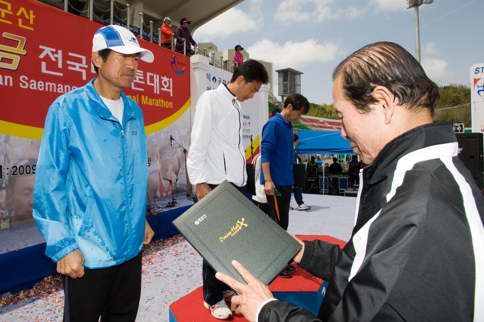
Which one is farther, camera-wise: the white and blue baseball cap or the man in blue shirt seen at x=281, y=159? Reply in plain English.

The man in blue shirt is more distant.

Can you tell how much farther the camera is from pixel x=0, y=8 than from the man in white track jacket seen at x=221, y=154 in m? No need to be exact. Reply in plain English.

About 1.6 m further away.

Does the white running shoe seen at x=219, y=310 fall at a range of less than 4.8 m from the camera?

Yes

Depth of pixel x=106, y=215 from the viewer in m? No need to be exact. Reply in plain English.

About 1.4 m from the camera.

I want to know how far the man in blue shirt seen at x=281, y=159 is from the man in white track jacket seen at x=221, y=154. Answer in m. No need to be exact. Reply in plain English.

Around 0.9 m, point to point.

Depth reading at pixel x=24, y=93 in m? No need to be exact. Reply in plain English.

Approximately 3.9 m.

